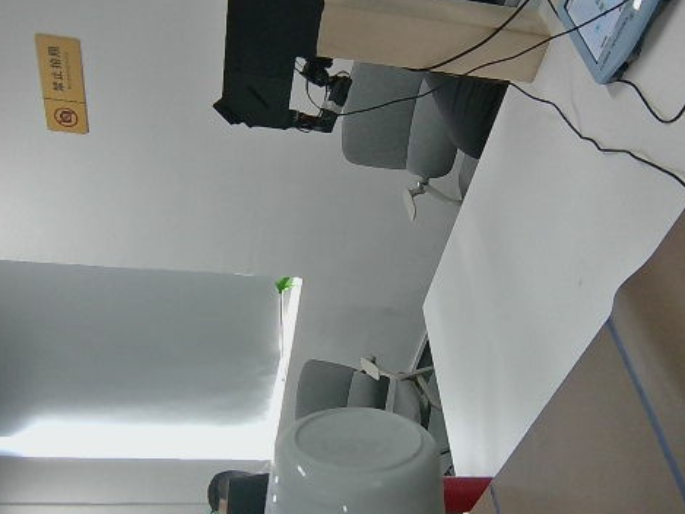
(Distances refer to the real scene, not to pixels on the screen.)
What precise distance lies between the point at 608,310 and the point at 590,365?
0.183m

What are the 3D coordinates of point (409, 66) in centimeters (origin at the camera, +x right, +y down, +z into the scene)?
(11.7, -33.2, 118.1)

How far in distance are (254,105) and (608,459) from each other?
827 millimetres

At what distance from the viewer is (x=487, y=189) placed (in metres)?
1.381

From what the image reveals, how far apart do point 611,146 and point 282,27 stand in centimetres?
55.2

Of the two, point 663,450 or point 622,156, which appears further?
point 622,156

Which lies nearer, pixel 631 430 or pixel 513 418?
pixel 631 430

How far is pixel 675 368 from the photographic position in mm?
623

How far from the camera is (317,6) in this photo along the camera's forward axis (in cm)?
110.5

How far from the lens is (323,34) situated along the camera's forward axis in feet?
3.695

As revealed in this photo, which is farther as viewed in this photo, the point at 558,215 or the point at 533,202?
the point at 533,202

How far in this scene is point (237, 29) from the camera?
43.87 inches

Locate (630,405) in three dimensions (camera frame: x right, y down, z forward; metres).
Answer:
(0.298, 0.154, 0.688)

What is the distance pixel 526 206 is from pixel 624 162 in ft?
0.967

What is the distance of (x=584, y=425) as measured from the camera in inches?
30.32

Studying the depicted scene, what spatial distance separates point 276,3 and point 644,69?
56.4cm

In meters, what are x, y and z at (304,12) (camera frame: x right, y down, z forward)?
(-0.061, -0.396, 1.105)

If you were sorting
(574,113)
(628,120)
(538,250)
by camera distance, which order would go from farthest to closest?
(538,250) → (574,113) → (628,120)

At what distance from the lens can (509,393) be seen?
47.74 inches

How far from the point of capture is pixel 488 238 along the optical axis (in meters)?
1.355

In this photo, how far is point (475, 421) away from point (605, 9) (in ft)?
2.636

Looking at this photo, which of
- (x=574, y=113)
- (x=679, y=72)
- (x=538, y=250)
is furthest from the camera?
(x=538, y=250)

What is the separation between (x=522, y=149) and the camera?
1229 millimetres
